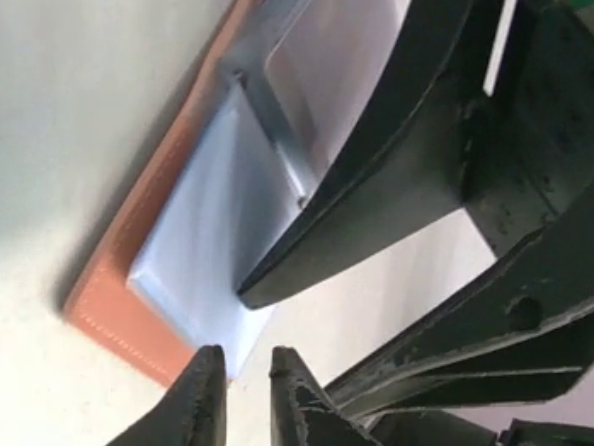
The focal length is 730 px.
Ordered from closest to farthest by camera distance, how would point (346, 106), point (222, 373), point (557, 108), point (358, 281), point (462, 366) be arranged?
point (222, 373) → point (557, 108) → point (462, 366) → point (346, 106) → point (358, 281)

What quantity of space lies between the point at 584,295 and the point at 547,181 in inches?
1.72

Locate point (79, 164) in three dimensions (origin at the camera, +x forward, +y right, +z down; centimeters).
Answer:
(16.3, -4.9, -1.3)

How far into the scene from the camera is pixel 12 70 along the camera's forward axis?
14.0cm

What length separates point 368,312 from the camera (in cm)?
39.1

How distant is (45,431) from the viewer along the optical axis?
17.8cm

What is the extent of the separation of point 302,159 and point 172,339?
0.072 meters

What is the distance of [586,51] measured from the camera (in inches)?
6.18

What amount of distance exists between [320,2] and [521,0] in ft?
0.191

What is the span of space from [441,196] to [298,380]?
0.128 meters

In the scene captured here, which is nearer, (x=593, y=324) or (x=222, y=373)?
(x=222, y=373)

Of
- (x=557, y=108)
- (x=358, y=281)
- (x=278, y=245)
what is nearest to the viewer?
(x=557, y=108)

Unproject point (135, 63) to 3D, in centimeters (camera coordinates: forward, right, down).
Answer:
(17.1, -3.8, -3.7)

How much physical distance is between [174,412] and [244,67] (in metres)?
0.121

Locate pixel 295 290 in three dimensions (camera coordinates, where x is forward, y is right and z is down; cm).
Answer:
(23.7, -0.1, 2.2)

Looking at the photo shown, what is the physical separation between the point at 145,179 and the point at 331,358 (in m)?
0.204

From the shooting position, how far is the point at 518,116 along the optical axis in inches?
7.57

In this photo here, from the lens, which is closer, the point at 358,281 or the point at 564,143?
the point at 564,143

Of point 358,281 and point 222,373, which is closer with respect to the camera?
point 222,373

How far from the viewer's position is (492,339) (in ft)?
0.574

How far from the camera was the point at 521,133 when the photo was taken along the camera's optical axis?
0.634 feet

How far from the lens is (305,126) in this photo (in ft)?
0.740

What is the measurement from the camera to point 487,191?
226mm
